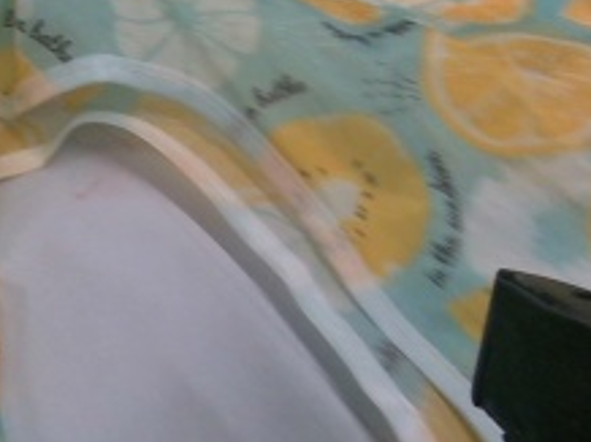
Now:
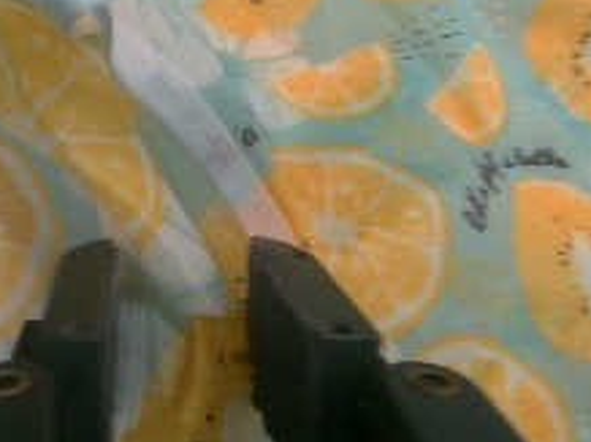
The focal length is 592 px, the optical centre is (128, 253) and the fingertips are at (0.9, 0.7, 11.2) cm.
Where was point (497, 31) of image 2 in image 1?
out of view
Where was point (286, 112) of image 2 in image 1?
[452, 25]
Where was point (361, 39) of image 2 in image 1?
out of view
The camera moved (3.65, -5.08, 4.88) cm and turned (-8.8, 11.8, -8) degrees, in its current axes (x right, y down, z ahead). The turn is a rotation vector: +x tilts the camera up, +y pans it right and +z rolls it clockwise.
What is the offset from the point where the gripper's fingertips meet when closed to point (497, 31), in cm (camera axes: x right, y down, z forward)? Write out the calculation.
Same point in image 1: out of view, so can't triangulate
Depth by eye ≈ 15.7 cm
Right of the camera ≈ 9.9 cm
Down from the camera ≈ -6.0 cm
Offset = (right, down, depth) - fingertips = (9.9, -6.0, 15.7) - (0.9, 0.7, 11.2) = (9.0, -6.7, 4.5) cm
Between the fingers? no
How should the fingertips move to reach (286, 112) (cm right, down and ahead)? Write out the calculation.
Same point in image 1: (452, 25)
Lens distortion: small
Without the rotation = (452, 25) rotated by (8.8, -11.8, 8) degrees = (356, -20)
Shift in y = -20 - 112 = -132 px
Pixels from centre = -20 - 253 = -273 px
Depth = (focal length · move down - pixels from centre · move ahead) / shift = (592 · (-5.08) - (-273) · 4.88) / (-132) = (-3007.36 - (-1332.24)) / (-132) = -1675.12 / (-132) = 12.7 cm
Right of the camera = (x - centre x) · depth / focal length = (286 - 128) · 12.7 / 592 = 3.4 cm
Down from the camera = (y - centre y) · depth / focal length = (112 - 253) · 12.7 / 592 = -3.0 cm
Offset = (right, down, depth) - fingertips = (3.4, -3.0, 12.7) - (0.9, 0.7, 11.2) = (2.5, -3.7, 1.5) cm
Between the fingers? no
